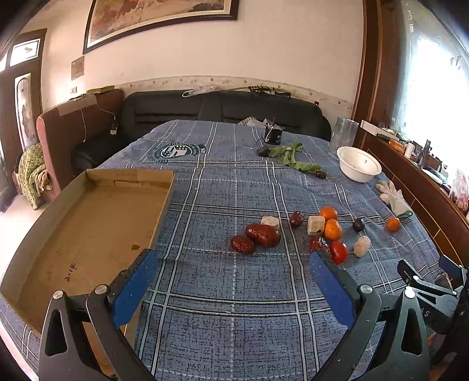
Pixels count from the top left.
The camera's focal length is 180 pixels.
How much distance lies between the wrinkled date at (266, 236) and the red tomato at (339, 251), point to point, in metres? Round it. 0.10
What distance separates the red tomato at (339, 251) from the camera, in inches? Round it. 8
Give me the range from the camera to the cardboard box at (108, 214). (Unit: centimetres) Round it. 23
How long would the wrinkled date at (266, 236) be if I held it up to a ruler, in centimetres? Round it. 5
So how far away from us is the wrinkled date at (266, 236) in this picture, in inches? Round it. 9
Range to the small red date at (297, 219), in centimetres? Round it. 26
